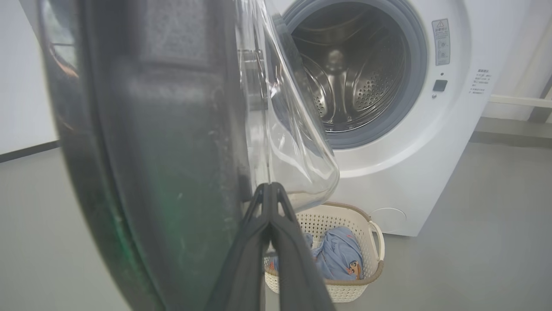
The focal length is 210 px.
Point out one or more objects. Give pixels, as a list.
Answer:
- door (163,129)

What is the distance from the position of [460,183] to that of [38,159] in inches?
77.37

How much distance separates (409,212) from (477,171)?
60.1cm

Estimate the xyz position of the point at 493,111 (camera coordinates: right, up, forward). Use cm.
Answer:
(126.0, 22.3, 118.0)

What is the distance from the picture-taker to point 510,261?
0.546 m

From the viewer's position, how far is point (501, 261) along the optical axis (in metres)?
0.549

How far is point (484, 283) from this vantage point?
504mm

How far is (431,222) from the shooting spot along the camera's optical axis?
2.204 ft

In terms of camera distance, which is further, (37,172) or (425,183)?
(37,172)

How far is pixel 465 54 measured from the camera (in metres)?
0.371

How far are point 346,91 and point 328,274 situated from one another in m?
0.412

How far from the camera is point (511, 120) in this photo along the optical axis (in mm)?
1168

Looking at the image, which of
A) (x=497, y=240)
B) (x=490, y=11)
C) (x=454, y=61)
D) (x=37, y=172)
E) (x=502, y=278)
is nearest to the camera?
(x=490, y=11)

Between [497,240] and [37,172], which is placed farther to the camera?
[37,172]

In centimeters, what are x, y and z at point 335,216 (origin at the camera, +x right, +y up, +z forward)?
(17.4, -18.6, 60.5)

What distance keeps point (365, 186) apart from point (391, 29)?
1.174 feet

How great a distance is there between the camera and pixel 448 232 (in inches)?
25.12

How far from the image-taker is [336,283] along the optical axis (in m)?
0.409
